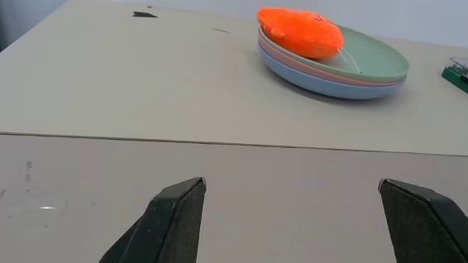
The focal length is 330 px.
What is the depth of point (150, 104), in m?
0.310
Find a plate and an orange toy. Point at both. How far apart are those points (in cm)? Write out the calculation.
Plate: pixel (331, 88), depth: about 35.2 cm
Orange toy: pixel (302, 31), depth: about 37.7 cm
Difference across the image: about 7.8 cm
Depth difference = 37.7 - 35.2 = 2.5 cm
Total distance = sqrt(difference across the image^2 + depth difference^2) = sqrt(7.8^2 + 2.5^2) = 8.2 cm
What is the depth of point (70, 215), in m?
0.196
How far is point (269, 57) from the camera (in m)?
0.372
